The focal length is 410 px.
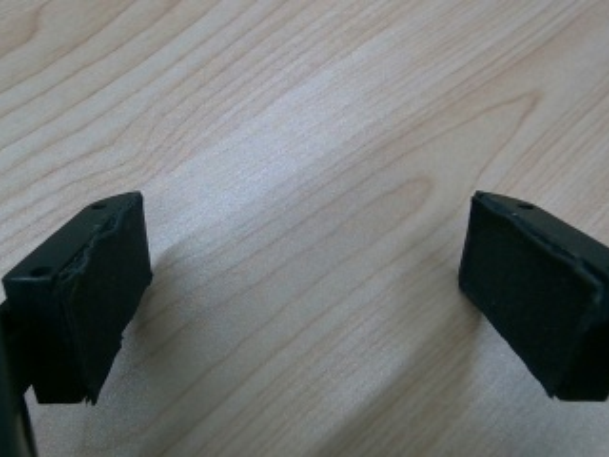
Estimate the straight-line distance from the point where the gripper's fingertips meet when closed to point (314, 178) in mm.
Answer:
21

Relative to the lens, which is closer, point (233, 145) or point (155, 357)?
point (155, 357)

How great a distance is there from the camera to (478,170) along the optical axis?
0.119 m

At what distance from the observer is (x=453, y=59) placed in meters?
0.136

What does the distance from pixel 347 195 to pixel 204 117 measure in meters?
0.048

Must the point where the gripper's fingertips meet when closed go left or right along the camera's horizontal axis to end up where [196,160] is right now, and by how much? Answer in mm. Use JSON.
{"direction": "left", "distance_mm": 32}

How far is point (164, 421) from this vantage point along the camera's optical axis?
8.7cm

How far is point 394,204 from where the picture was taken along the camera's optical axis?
0.112m

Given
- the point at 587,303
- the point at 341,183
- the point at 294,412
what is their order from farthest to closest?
the point at 341,183 → the point at 294,412 → the point at 587,303

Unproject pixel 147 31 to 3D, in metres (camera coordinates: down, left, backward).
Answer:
(-0.066, 0.052, -0.134)

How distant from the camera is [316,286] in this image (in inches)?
4.00

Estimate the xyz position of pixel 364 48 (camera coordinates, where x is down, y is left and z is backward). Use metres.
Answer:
(-0.059, -0.019, -0.136)

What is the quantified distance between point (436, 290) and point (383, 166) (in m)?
0.037

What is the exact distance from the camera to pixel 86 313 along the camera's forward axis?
64 mm

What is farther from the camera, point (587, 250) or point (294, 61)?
point (294, 61)

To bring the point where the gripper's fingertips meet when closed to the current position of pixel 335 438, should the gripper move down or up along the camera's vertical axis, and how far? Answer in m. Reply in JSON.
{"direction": "down", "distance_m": 0.037}

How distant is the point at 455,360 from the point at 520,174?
2.24 inches

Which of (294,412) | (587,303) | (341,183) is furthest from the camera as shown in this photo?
(341,183)

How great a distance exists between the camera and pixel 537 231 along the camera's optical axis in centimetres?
7.5

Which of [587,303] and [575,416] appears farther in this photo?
[575,416]

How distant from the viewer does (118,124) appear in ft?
0.386

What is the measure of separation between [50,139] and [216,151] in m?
0.048

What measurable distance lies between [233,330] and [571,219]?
0.093 metres

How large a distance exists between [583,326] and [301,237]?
0.061m

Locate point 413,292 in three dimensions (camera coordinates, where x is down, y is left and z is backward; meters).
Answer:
(0.016, -0.026, -0.103)

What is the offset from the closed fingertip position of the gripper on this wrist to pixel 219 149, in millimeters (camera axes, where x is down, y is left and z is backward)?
(-30, 26, -2)

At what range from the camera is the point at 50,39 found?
0.130 metres
